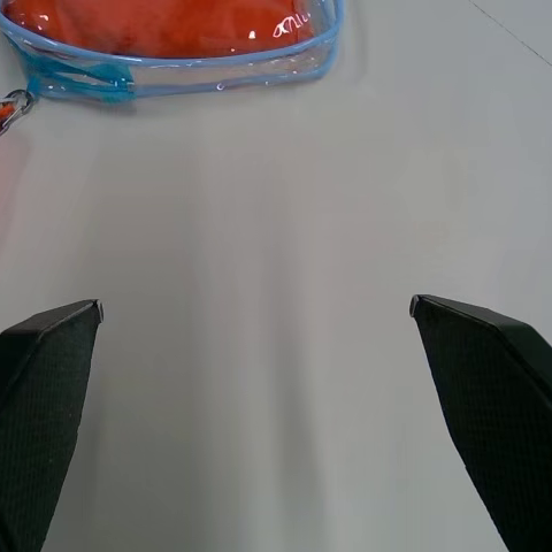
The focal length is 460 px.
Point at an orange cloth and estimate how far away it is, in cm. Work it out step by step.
Position in the image: (133, 28)
Opposite edges: (29, 29), (311, 29)
Size in the image = 311 - 29 = 282 px
Physical size ~ 15.2 cm
Distance = focal length * physical size / size in the image = 460 * 15.2 / 282 = 24.8 cm
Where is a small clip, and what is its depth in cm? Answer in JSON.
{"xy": [18, 102], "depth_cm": 24.3}
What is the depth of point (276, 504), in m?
0.16
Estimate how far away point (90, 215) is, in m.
0.22
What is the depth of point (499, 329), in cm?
7.3
